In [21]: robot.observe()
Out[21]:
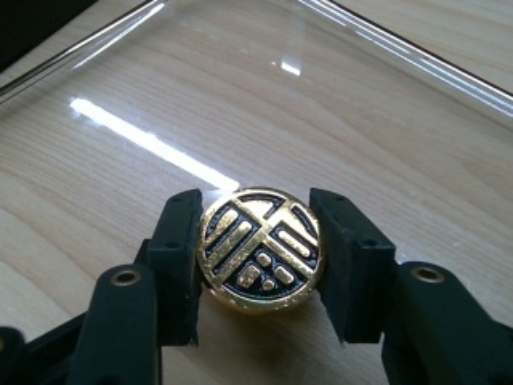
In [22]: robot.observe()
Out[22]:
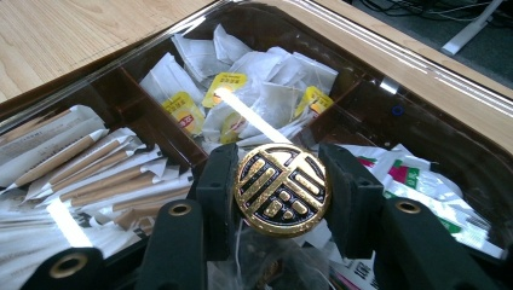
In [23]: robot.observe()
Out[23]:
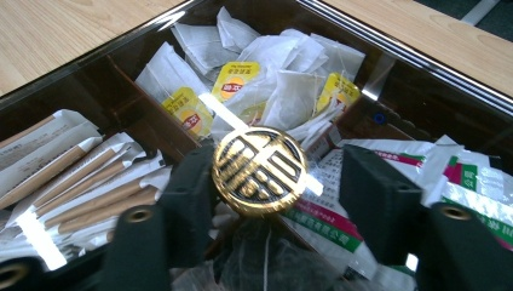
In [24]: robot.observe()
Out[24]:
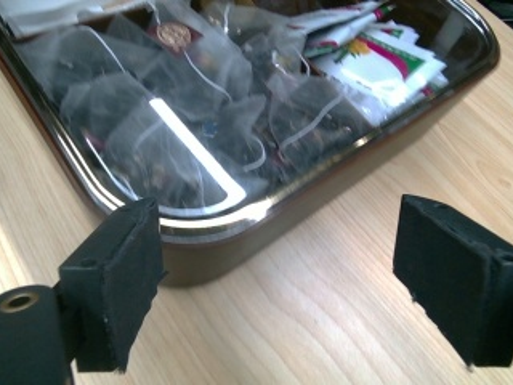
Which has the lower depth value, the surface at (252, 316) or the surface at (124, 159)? the surface at (124, 159)
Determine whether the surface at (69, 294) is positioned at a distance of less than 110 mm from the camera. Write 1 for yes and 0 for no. 1
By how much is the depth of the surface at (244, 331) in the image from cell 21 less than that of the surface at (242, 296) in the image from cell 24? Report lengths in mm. 64 mm
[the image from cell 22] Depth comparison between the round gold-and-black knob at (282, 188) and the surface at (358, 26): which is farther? the surface at (358, 26)
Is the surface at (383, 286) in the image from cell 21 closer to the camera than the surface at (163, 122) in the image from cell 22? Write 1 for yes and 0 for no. 1
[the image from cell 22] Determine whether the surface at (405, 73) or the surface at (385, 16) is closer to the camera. the surface at (405, 73)
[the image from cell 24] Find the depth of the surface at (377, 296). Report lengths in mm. roughly 187 mm
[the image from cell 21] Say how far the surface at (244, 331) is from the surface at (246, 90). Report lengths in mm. roughly 102 mm
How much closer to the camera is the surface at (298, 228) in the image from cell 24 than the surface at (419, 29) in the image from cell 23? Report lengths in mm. 68 mm
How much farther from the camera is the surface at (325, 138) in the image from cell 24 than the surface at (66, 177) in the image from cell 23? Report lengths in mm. 30 mm
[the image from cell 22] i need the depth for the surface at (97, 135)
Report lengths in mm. roughly 165 mm
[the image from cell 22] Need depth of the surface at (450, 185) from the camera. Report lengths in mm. roughly 168 mm
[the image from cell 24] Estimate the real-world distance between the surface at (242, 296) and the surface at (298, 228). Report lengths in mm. roughly 49 mm
